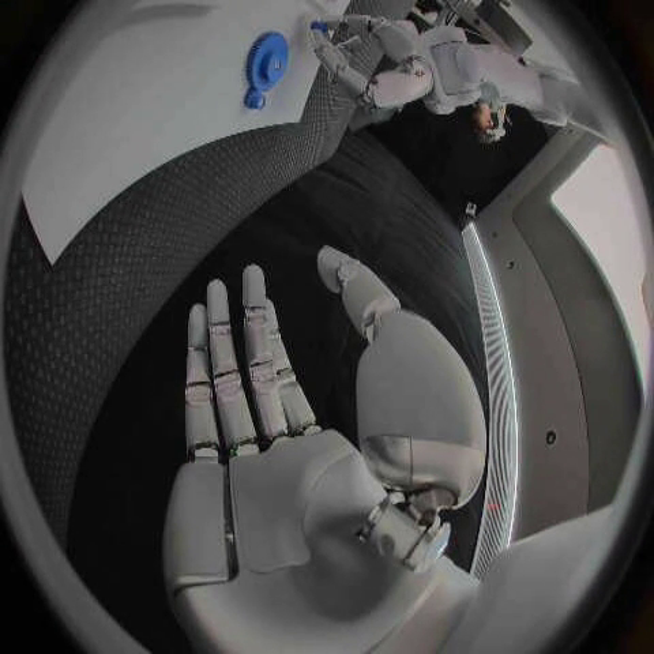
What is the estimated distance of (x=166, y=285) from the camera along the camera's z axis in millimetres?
200

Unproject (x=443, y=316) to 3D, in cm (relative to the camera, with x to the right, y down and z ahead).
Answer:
(80.2, -5.0, 106.0)

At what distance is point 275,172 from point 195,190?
0.686ft

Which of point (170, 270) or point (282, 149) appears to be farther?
point (282, 149)

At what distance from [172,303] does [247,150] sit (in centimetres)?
21.8

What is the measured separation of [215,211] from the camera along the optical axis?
0.227 meters

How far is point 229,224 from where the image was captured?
0.928ft

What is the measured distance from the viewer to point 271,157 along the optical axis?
0.272 metres

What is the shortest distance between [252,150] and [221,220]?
0.334 ft

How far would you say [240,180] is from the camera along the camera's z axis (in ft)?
0.781

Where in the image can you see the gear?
(266, 61)

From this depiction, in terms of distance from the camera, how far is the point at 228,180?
0.693 feet

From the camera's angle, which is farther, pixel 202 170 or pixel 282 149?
pixel 282 149

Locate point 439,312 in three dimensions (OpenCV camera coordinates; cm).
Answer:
(75.9, -7.1, 104.9)

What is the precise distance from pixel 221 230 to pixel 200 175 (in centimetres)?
11.7

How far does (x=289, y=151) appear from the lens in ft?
1.031

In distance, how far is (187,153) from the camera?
0.122 metres
